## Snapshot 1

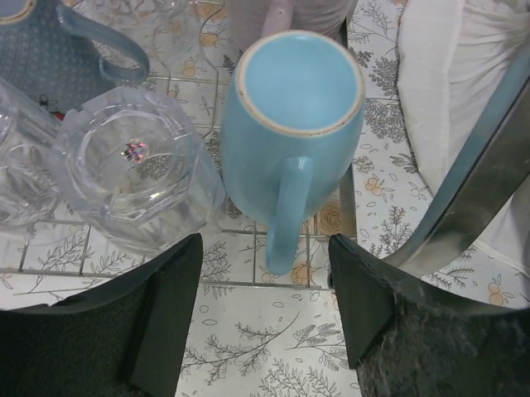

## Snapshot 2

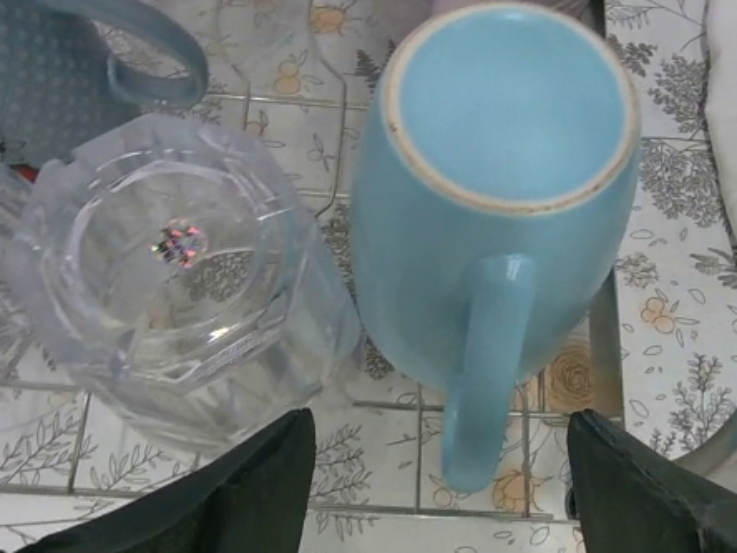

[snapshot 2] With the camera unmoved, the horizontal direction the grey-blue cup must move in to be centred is right.
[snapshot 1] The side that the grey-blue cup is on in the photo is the left.
